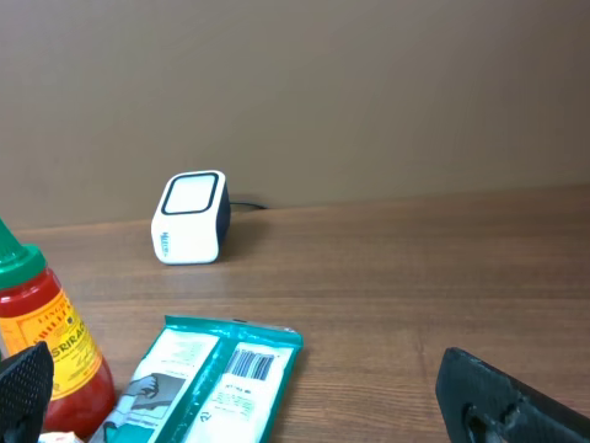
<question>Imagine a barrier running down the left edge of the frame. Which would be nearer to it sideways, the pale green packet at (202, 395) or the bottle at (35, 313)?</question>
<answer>The bottle.</answer>
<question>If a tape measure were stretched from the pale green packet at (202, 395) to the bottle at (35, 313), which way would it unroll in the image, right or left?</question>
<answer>Left.</answer>
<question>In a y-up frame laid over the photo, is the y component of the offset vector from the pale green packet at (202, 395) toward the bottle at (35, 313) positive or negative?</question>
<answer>Positive.</answer>
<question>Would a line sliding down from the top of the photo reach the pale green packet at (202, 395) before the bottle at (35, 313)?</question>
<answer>No.</answer>
